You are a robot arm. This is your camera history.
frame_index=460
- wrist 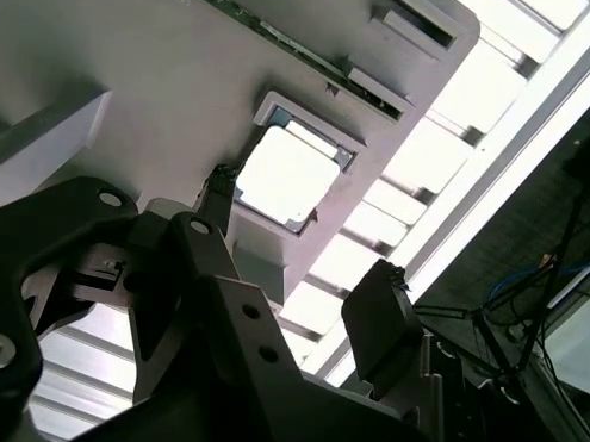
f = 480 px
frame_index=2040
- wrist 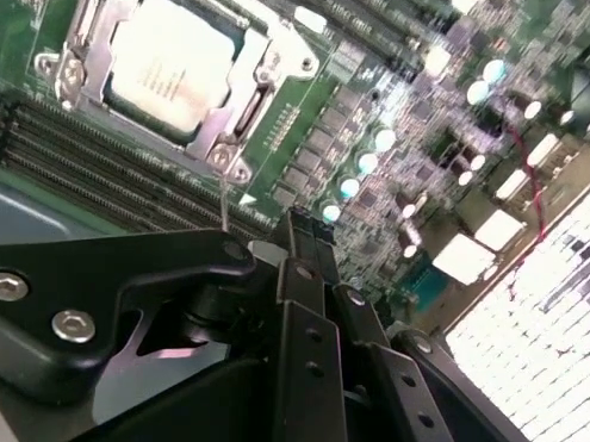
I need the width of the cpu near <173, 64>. 45 mm.
